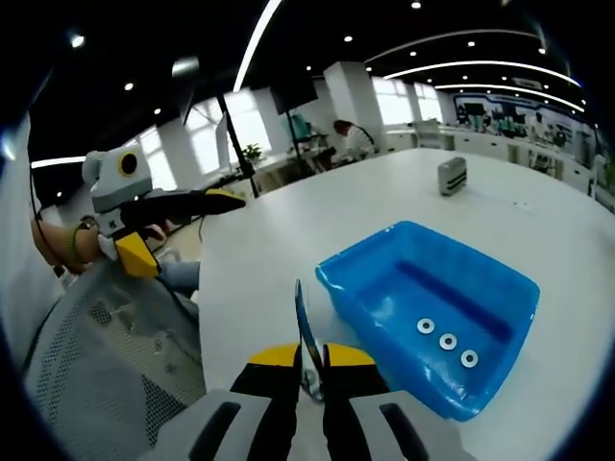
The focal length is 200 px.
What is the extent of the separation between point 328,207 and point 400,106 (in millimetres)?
5651

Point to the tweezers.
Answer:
(303, 326)

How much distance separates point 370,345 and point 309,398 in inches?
2.52

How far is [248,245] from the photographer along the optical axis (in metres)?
0.38

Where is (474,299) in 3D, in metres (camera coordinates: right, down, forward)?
(0.150, 0.048, 0.136)

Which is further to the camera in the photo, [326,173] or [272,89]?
[272,89]

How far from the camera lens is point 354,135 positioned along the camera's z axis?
6.034 feet

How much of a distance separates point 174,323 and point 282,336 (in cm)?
14.1

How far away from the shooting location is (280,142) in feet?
12.88

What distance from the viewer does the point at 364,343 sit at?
15.4 cm

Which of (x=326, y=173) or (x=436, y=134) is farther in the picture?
(x=436, y=134)

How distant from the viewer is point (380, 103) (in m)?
3.83

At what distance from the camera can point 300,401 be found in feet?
0.40

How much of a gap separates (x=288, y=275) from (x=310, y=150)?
2.08m

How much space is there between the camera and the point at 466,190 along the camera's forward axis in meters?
0.35

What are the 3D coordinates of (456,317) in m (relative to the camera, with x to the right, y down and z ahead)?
(0.132, 0.063, 0.140)

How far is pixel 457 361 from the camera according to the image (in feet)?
0.35

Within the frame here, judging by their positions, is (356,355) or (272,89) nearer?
(356,355)
